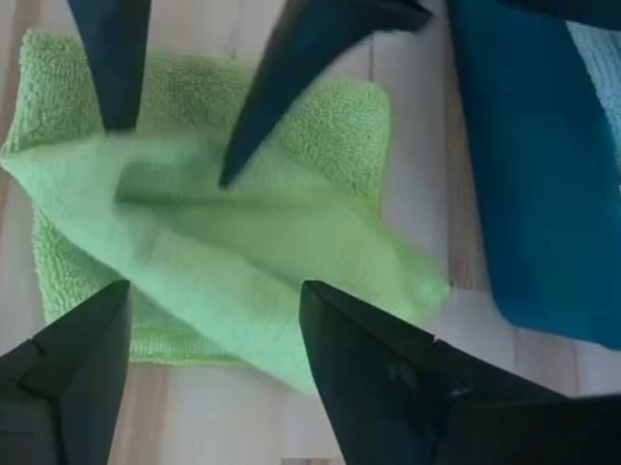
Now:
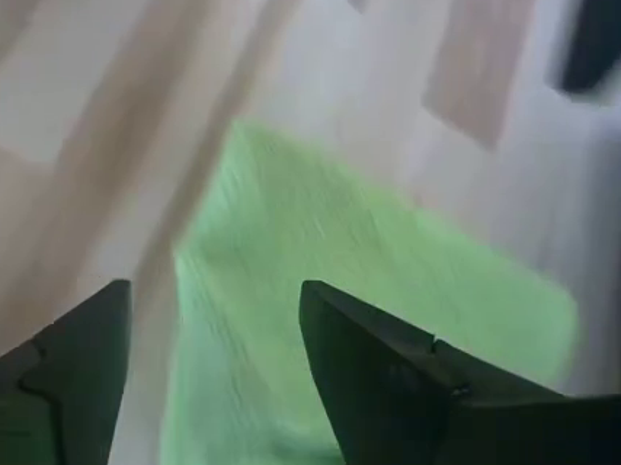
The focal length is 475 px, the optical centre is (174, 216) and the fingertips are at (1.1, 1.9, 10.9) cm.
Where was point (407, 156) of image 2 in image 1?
[212, 14]
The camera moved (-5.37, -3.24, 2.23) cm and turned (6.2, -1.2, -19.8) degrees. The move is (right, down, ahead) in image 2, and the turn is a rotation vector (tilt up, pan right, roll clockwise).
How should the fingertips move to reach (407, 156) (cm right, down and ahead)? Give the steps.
In image 1: (212, 14)
Lens distortion: small
With the camera's turn undone = (212, 14) rotated by (-6.2, 1.2, 19.8) degrees = (276, 96)
Parallax in x = 276 − 407 = -131 px
Pixels from centre = 276 − 174 = 102 px
Depth = (focal length × move right − pixels from centre × move ahead) / parallax = (475 × (-5.37) − 102 × 2.23) / (-131) = (-2550.75 − 227.46) / (-131) = -2778.21 / (-131) = 21.2 cm
Right of the camera = (x − centre x) × depth / focal length = (407 − 174) × 21.2 / 475 = 10.4 cm
Down from the camera = (y − centre y) × depth / focal length = (156 − 216) × 21.2 / 475 = -2.7 cm
From the fingertips = (right, down, depth) − fingertips = (10.4, -2.7, 21.2) − (1.1, 1.9, 10.9) = (9.3, -4.6, 10.3) cm
Would the fingertips close on that exact spot? no
